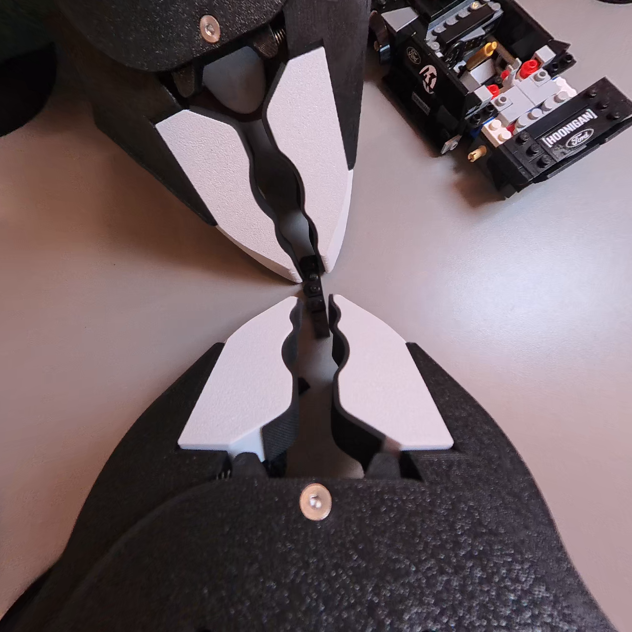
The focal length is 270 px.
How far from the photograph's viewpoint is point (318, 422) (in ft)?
0.49

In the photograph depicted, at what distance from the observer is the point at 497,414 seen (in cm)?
14.2

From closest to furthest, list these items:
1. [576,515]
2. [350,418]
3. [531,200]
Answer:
[350,418] → [576,515] → [531,200]

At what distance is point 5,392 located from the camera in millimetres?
170

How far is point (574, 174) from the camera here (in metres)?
0.16

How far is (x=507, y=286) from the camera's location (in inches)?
5.95

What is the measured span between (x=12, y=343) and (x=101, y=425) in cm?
8.5

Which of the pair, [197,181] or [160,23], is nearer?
[160,23]

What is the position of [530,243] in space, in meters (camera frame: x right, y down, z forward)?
(0.124, -0.042, 0.153)

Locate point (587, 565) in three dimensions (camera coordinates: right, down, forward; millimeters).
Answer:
(132, 122, 129)

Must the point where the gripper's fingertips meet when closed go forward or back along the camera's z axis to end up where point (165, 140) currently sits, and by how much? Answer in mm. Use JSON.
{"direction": "back", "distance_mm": 45}

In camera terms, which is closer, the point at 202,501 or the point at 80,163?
the point at 202,501

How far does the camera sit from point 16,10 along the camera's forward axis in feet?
0.47

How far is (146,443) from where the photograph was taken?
0.06 metres

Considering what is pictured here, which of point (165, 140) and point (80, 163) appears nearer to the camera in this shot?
point (165, 140)

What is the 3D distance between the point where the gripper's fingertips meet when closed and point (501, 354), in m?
0.11

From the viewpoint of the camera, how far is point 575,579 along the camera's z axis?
4.3 cm

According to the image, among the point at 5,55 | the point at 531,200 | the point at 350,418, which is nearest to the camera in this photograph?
the point at 350,418

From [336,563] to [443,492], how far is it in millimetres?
24

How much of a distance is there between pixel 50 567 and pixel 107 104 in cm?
24.0

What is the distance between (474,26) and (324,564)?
0.787 feet

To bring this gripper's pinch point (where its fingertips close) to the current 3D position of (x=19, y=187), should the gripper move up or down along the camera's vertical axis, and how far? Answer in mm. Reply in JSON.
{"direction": "up", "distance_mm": 84}

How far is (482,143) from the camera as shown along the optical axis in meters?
0.15

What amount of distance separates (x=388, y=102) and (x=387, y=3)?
0.05 meters

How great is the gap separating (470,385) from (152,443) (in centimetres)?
14.9

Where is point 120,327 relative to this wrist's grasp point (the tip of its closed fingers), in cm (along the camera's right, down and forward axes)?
(-12.4, 1.5, 2.5)

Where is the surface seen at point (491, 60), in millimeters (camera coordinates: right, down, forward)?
(108, -157, 163)
